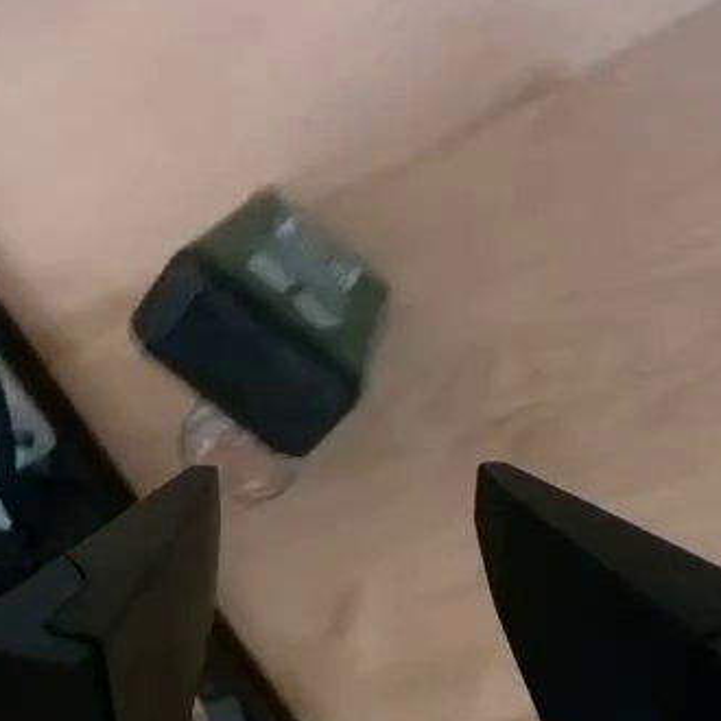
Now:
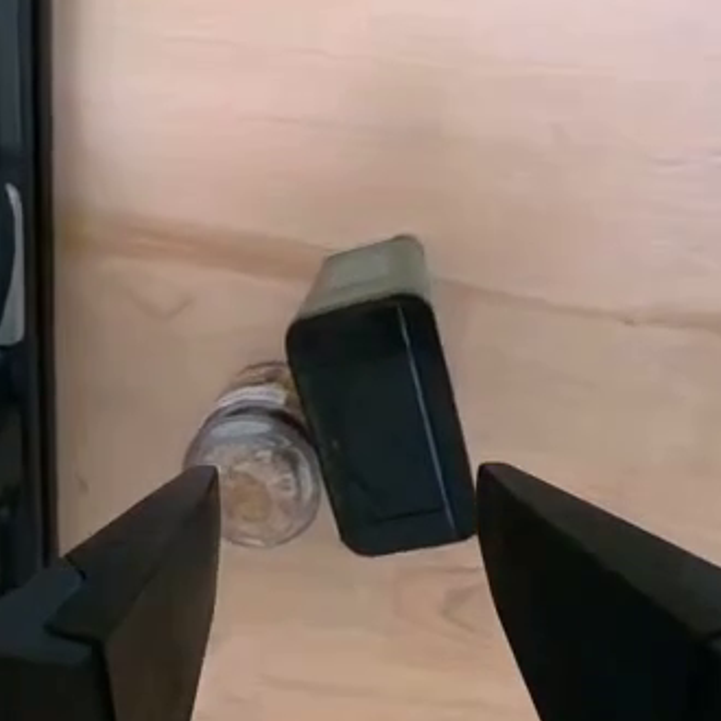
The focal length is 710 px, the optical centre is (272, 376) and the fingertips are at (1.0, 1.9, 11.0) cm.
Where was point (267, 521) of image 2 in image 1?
[269, 473]
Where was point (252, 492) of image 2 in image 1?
[247, 462]
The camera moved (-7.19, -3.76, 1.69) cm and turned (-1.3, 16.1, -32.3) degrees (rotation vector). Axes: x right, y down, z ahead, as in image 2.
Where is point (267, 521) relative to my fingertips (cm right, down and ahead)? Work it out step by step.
Same point in image 1: (269, 473)
Lens distortion: small
With the camera's turn undone = (269, 473) rotated by (1.3, -16.1, 32.3) degrees = (24, 388)
Shift in x = 24 - 267 = -243 px
Pixels from centre = 24 - 272 = -248 px
Depth = (focal length * move right - pixels from centre * move ahead) / shift = (710 * (-7.19) - (-248) * 1.69) / (-243) = (-5104.9 - (-419.12)) / (-243) = -4685.78 / (-243) = 19.3 cm
Right of the camera = (x - centre x) * depth / focal length = (267 - 272) * 19.3 / 710 = -0.1 cm
Down from the camera = (y - centre y) * depth / focal length = (521 - 376) * 19.3 / 710 = 3.9 cm
Offset = (right, down, depth) - fingertips = (-0.1, 3.9, 19.3) - (1.0, 1.9, 11.0) = (-1.1, 2.0, 8.3) cm
Would the fingertips close on that exact spot? no
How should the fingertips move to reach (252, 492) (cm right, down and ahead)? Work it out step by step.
Same point in image 1: (247, 462)
Lens distortion: small
With the camera's turn undone = (247, 462) rotated by (1.3, -16.1, 32.3) degrees = (10, 366)
Shift in x = 10 - 252 = -242 px
Pixels from centre = 10 - 272 = -262 px
Depth = (focal length * move right - pixels from centre * move ahead) / shift = (710 * (-7.19) - (-262) * 1.69) / (-242) = (-5104.9 - (-442.78)) / (-242) = -4662.12 / (-242) = 19.3 cm
Right of the camera = (x - centre x) * depth / focal length = (252 - 272) * 19.3 / 710 = -0.5 cm
Down from the camera = (y - centre y) * depth / focal length = (492 - 376) * 19.3 / 710 = 3.2 cm
Offset = (right, down, depth) - fingertips = (-0.5, 3.2, 19.3) - (1.0, 1.9, 11.0) = (-1.5, 1.3, 8.3) cm
Would the fingertips close on that exact spot? no
